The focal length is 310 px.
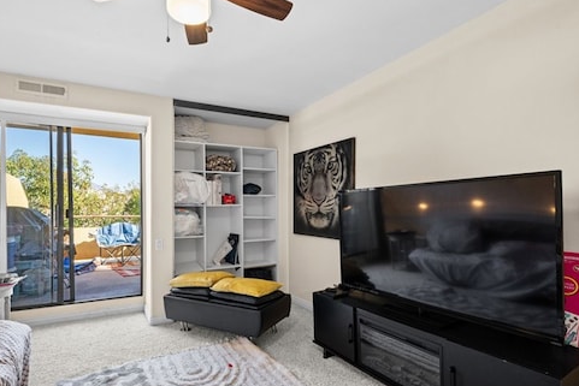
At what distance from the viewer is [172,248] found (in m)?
3.32

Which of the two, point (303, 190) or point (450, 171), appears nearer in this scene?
point (450, 171)

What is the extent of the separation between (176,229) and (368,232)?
2.24 meters

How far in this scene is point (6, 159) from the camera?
2963 mm

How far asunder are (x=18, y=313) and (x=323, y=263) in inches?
131

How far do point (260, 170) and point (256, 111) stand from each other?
30.2 inches

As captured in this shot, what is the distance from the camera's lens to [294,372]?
2.25 m

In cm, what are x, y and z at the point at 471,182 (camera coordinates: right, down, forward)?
(102, -5, 190)

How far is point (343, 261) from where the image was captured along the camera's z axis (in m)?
2.67

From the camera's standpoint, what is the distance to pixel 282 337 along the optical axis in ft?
9.41

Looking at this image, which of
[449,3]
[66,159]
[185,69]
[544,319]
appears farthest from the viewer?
[66,159]

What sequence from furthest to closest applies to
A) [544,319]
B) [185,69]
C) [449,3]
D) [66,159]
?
[66,159] → [185,69] → [449,3] → [544,319]

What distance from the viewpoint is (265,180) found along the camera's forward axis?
14.8 feet

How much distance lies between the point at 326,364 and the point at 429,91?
2277mm

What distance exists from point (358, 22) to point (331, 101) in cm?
130

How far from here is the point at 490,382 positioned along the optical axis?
5.17ft

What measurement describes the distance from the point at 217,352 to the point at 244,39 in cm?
251

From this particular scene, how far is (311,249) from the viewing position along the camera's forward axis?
147 inches

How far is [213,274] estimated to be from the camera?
9.67ft

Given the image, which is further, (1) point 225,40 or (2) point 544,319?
(1) point 225,40

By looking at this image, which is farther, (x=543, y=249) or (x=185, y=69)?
(x=185, y=69)

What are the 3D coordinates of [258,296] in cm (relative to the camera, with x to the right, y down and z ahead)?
(-29, 92, 264)

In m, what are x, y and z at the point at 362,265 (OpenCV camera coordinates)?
(0.57, 0.59, 2.50)
